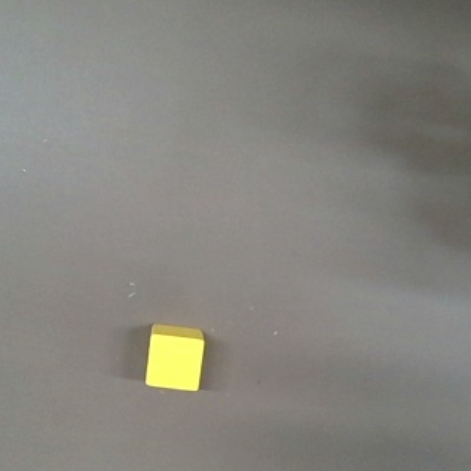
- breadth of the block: 2.0 inches
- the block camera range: 20.8 inches
